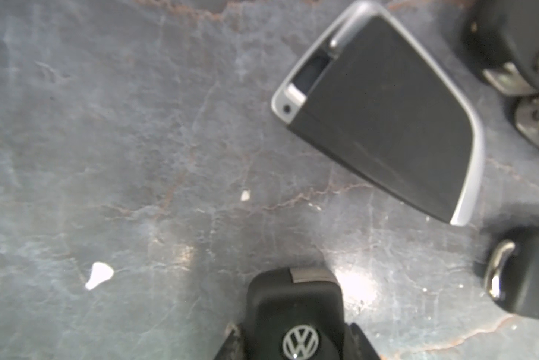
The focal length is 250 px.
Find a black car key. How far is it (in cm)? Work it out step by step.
Position in the image: (292, 326)
Edges: (245, 340), (343, 340)
Size in the image = 343 - 245 = 98 px
Physical size ~ 3.2 cm
Depth = focal length * physical size / size in the image = 250 * 3.2 / 98 = 8.2 cm
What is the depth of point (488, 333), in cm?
11.2
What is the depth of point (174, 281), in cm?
8.9
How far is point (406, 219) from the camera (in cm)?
9.5
